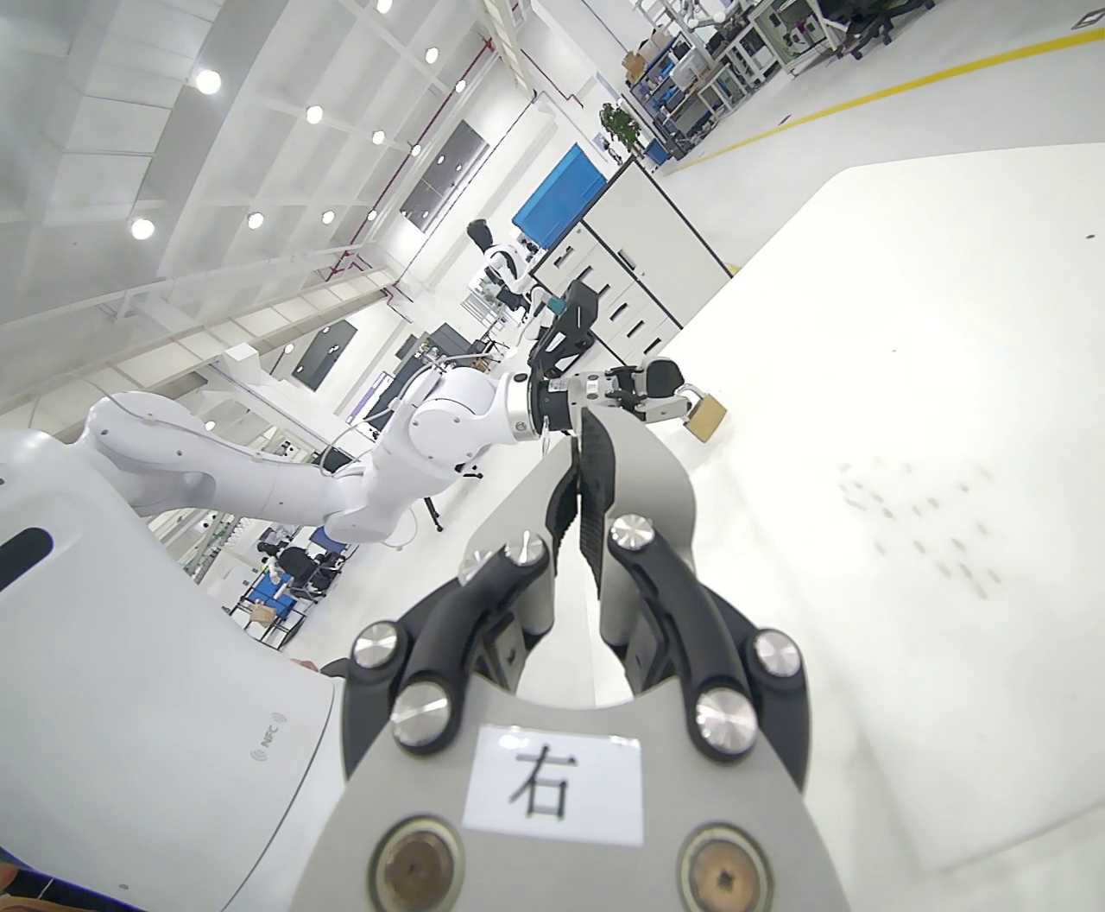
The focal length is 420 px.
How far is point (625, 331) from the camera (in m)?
2.076
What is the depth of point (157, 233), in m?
2.984
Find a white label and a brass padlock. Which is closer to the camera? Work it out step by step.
White label: at (535, 783), depth ~ 5.2 cm
Brass padlock: at (704, 419), depth ~ 43.8 cm
Compare the depths: 5.2 < 43.8
Closer: white label
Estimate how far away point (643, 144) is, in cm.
512.2
